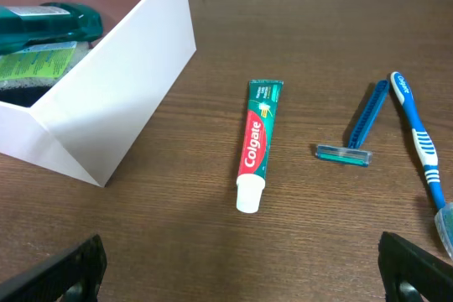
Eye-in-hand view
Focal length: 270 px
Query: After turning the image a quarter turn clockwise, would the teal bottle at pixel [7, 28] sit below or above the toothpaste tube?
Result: above
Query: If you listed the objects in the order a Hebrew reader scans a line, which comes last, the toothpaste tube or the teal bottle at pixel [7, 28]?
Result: the teal bottle
